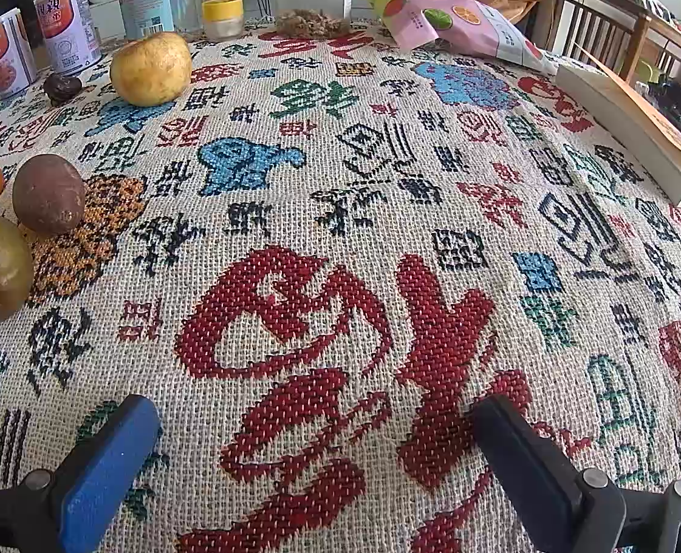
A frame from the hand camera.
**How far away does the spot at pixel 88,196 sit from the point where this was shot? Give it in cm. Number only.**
16.8

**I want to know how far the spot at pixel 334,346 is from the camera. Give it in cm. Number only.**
12.4

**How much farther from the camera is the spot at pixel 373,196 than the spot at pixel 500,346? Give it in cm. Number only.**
4.6

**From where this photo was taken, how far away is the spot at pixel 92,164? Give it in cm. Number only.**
18.8

